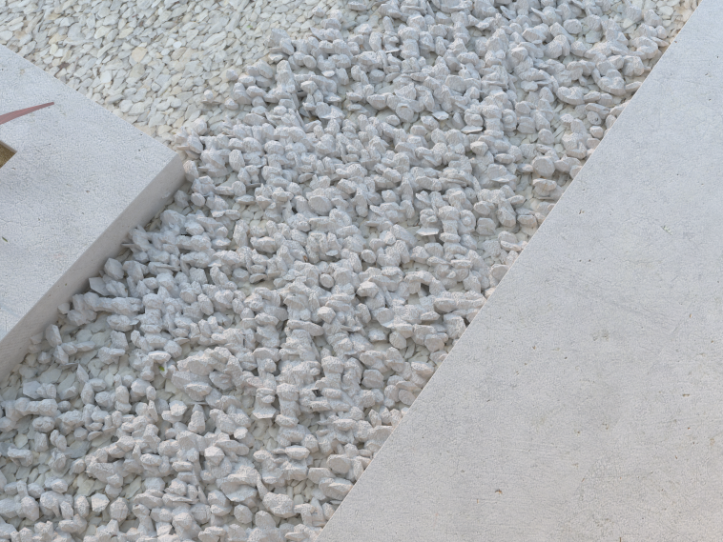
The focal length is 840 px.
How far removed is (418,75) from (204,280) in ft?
2.64

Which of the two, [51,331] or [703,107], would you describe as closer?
[51,331]

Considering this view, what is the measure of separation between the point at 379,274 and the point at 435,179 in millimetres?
308

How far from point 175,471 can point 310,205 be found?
28.8 inches

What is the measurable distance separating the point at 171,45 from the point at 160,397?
104 centimetres

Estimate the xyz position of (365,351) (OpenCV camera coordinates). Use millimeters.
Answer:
(10, 189, 1973)

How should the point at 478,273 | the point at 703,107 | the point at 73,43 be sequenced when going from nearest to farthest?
the point at 478,273
the point at 703,107
the point at 73,43

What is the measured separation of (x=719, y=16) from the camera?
2.37 meters

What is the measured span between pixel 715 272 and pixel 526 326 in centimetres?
48

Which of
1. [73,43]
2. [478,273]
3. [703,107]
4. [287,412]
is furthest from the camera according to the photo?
[73,43]

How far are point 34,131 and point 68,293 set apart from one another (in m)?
0.44

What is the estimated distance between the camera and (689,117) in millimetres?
2214

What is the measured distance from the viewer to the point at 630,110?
223cm

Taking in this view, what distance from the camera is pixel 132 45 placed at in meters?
2.44

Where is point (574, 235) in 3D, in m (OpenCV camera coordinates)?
(0.52, -0.09, 2.06)

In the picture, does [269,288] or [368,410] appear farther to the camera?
[269,288]

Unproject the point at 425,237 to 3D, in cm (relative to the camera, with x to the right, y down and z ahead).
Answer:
(16, -8, 213)

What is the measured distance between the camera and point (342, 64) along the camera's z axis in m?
2.35

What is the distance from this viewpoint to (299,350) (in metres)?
1.96

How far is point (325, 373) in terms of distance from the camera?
76.2 inches

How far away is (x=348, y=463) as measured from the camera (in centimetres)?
183

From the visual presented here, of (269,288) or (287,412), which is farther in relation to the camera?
(269,288)

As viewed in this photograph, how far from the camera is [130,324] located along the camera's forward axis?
2.00 metres
